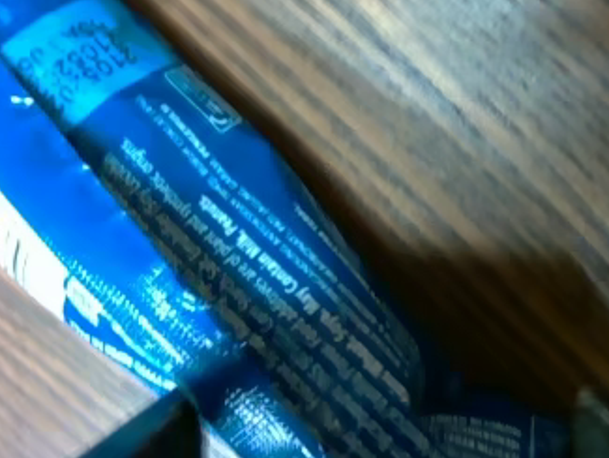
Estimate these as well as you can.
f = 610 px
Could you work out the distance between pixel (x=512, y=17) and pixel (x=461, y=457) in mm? It comes to 68 mm.
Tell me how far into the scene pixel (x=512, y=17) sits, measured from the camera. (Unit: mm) About 87 mm.
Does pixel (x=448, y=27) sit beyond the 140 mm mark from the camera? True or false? False
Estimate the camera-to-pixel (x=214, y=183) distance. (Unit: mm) It's 102 mm away.
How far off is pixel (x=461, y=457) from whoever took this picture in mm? About 93 mm.
